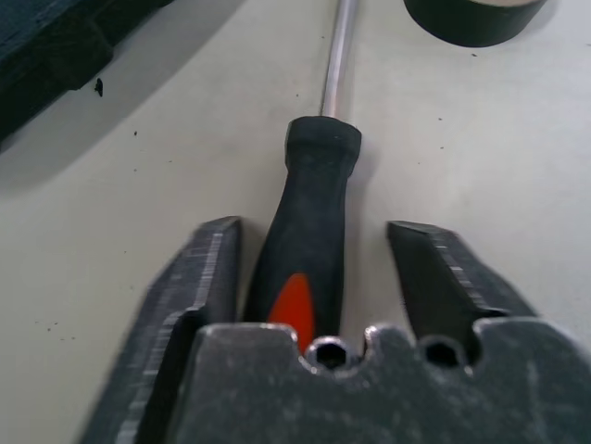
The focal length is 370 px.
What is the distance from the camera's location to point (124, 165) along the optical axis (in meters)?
0.116

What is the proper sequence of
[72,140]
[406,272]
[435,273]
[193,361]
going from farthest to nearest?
[72,140]
[406,272]
[435,273]
[193,361]

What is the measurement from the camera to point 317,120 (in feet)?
0.346

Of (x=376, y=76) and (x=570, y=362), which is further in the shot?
(x=376, y=76)

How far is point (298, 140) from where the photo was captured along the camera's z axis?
104mm

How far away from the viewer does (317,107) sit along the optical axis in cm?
12.1

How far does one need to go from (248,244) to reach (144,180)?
4.0 cm

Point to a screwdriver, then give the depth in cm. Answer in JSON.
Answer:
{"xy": [309, 232], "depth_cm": 9.5}

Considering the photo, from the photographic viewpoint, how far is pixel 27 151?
0.117 meters

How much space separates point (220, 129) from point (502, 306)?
94 millimetres

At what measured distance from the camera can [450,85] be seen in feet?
0.398

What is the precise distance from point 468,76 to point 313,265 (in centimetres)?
8.6

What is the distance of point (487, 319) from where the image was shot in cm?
6.4

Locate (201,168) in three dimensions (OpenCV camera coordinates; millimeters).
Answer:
(-30, -17, 115)

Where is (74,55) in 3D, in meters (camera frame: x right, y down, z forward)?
(-0.069, -0.052, 0.112)

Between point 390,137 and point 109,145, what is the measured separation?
9.1 cm

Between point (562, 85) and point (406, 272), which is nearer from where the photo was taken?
point (406, 272)

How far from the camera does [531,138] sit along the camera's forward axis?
0.116m
